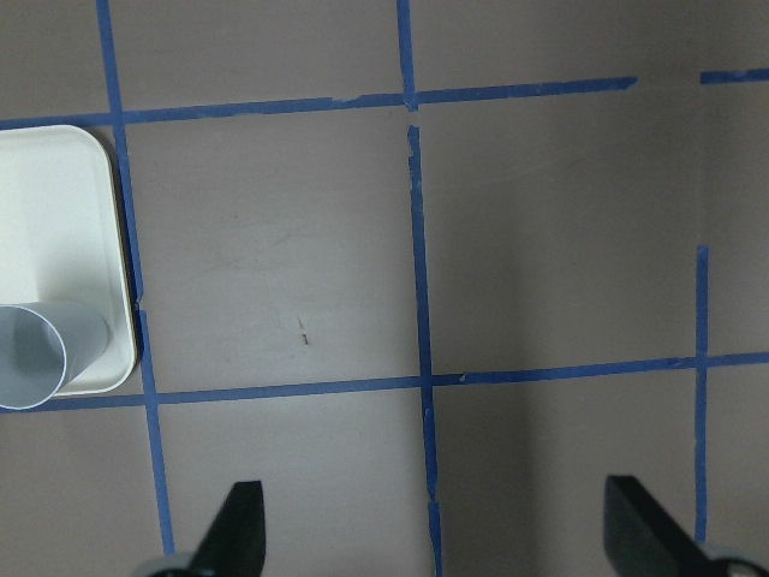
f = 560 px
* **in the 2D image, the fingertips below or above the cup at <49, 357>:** Below.
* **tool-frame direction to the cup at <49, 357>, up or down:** Down.
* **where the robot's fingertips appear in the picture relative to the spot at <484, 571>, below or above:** Above.
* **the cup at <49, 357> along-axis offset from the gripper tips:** 29.9 centimetres.
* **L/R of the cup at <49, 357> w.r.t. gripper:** Left.
